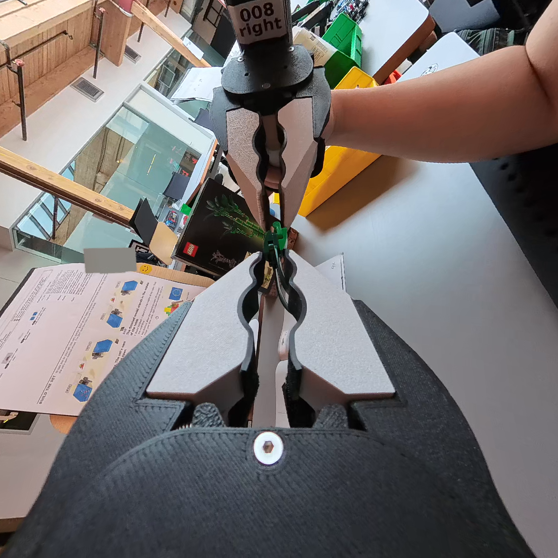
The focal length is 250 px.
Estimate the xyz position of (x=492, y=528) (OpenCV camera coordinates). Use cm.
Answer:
(3.7, 4.3, 4.4)

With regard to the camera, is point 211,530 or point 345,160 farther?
point 345,160

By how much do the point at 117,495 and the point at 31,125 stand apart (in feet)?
19.711

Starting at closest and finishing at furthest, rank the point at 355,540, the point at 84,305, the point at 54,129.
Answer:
the point at 355,540, the point at 84,305, the point at 54,129

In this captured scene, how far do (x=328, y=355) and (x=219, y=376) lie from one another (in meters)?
0.032

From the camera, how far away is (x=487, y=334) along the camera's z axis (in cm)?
27.1

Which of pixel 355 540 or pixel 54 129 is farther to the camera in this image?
pixel 54 129

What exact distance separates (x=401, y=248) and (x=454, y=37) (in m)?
0.454

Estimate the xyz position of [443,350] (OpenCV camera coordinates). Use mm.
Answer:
(196, 84, 299)

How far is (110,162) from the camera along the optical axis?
460.4 centimetres

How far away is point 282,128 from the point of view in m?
0.174

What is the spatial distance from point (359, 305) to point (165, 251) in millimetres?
2183

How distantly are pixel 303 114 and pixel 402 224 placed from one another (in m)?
0.306

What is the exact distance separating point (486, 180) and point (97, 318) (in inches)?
26.73

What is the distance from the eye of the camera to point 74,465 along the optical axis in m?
0.052

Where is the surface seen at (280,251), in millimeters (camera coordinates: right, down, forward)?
(1, -17, 148)

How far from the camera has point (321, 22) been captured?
30.96 inches

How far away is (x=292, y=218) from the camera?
161mm

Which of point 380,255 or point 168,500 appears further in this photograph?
point 380,255

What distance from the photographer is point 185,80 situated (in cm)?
129.9

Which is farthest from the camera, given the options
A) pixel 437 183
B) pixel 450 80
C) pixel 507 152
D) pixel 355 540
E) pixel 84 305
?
pixel 84 305

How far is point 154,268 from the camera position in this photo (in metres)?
0.576

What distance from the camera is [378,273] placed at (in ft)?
1.358
